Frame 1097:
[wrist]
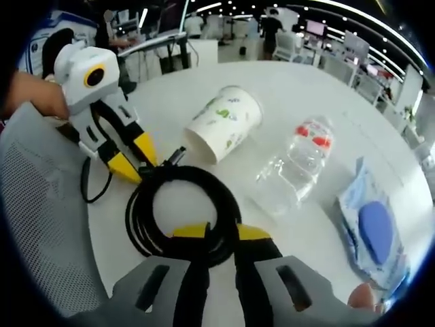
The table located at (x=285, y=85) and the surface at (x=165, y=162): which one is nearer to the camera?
The surface at (x=165, y=162).
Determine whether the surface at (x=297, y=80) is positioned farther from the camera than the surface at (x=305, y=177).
Yes.
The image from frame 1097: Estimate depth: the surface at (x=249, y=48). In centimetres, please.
302.4 cm.
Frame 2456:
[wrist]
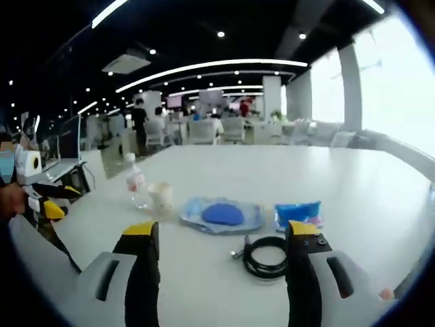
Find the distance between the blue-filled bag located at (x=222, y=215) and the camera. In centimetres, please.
35.6 cm.
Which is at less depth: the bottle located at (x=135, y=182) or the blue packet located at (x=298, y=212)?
The blue packet.
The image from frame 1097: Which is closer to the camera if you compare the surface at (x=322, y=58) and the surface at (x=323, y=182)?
The surface at (x=323, y=182).
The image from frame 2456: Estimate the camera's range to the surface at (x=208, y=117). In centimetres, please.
335.9 cm.
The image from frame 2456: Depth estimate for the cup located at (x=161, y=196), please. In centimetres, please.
35.8 cm.
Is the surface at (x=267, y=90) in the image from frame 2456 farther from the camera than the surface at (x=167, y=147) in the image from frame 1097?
Yes.
